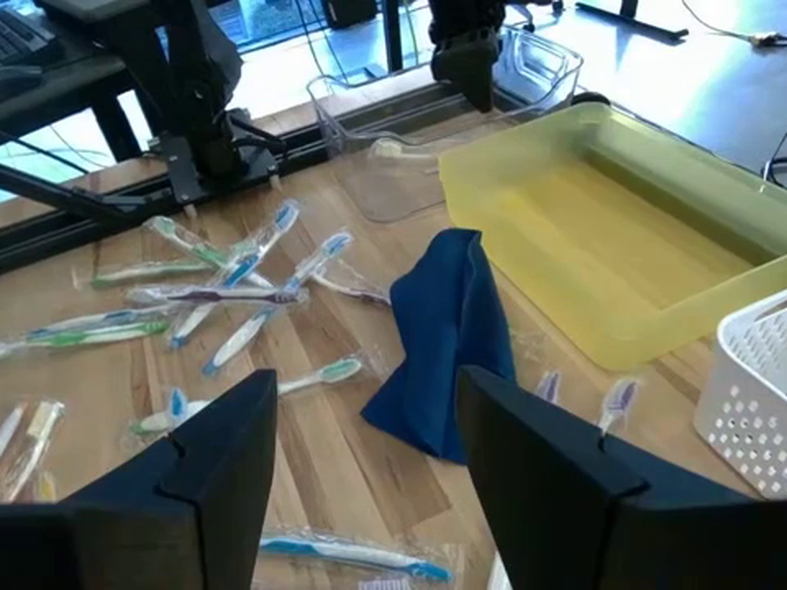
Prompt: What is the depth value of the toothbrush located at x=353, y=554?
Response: About 31.4 centimeters.

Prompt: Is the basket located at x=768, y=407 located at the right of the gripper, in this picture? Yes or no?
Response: yes

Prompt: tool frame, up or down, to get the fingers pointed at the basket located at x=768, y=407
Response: You'd move down.

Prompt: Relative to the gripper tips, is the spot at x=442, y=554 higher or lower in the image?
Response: In the image, the spot at x=442, y=554 appears lower than the gripper tips.

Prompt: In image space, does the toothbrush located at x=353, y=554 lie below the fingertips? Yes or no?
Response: Yes.

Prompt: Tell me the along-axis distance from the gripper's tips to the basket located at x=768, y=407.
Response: Roughly 13.6 centimeters ahead of the tips.

